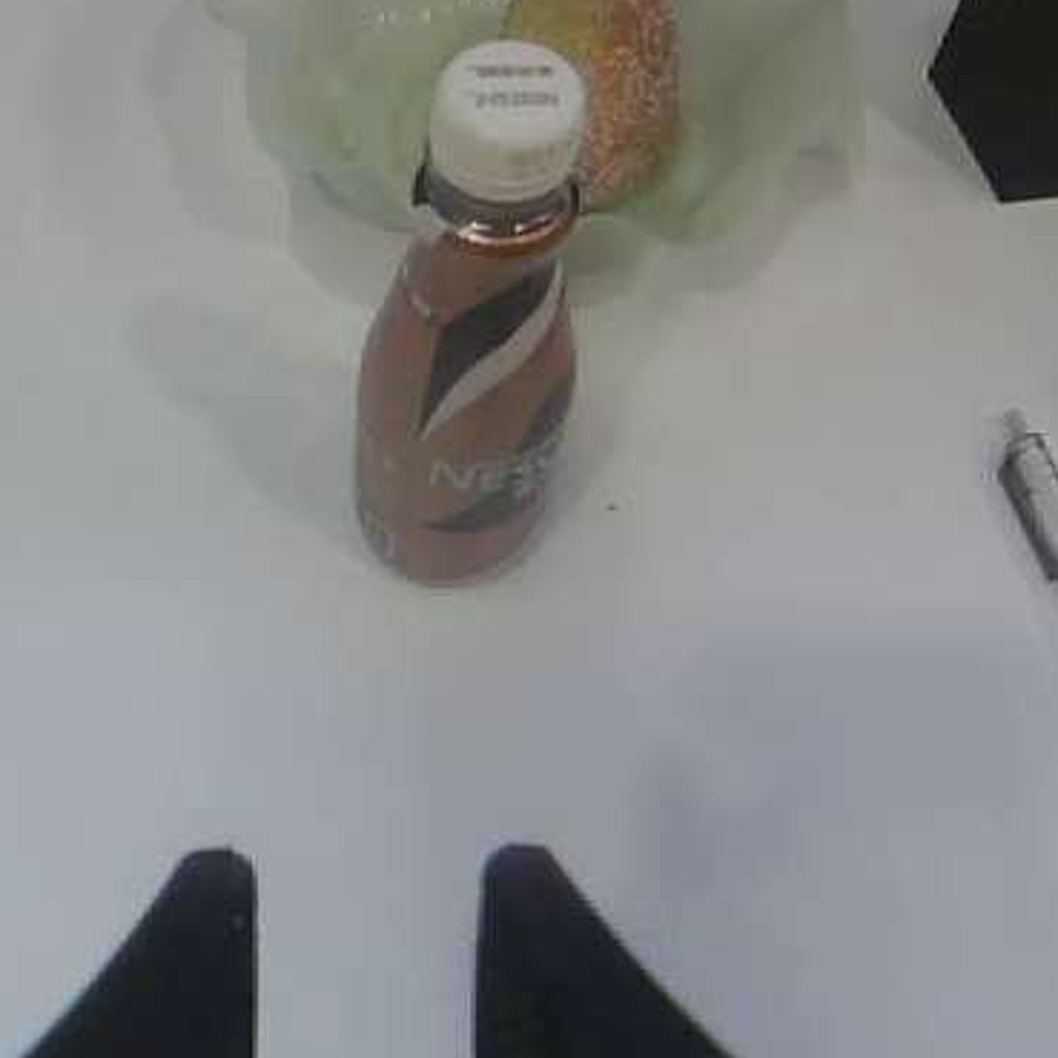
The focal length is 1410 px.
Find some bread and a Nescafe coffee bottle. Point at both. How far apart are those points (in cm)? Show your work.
Bread: pixel (597, 7), depth ≈ 46.7 cm
Nescafe coffee bottle: pixel (468, 359), depth ≈ 34.0 cm
Offset in the image plane ≈ 14.6 cm
Depth offset = 46.7 − 34.0 = 12.7 cm
Total distance = √(offset in the image plane² + depth offset²) = √(14.6² + 12.7²) = 19.4 cm
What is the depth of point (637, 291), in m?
0.49
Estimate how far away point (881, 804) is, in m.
0.39
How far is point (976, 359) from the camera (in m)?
0.47
